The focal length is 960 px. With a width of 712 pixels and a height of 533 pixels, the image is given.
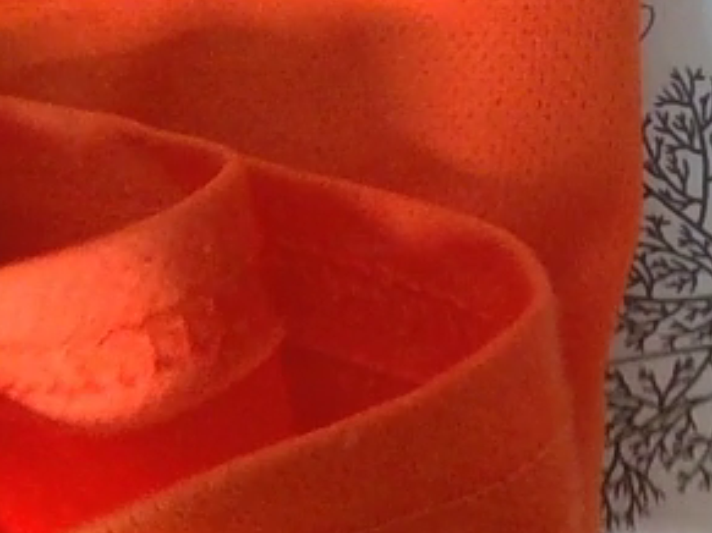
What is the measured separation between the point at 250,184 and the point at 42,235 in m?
0.027

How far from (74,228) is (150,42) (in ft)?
0.078

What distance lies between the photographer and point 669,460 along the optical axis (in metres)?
0.112

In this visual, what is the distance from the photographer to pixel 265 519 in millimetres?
84

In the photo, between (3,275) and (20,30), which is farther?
(20,30)

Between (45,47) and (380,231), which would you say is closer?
(380,231)

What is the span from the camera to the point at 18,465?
101 mm

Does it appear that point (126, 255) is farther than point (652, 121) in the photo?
No

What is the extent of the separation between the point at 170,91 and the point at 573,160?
4.8 centimetres

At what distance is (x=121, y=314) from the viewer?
0.092m

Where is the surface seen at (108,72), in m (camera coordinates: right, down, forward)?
(-0.029, -0.023, 0.118)

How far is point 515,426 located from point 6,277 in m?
0.048

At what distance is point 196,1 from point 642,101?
54mm

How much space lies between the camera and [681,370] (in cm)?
11.1

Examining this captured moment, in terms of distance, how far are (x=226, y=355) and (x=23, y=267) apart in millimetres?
21

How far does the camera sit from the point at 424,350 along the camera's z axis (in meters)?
0.101

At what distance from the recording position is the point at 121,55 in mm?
118

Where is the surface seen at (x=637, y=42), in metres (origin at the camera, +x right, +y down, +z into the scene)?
(0.032, -0.025, 0.105)

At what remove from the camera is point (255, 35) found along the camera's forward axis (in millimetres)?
113

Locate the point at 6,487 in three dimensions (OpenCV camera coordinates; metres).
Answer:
(-0.035, 0.022, 0.101)

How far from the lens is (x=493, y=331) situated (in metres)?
0.096
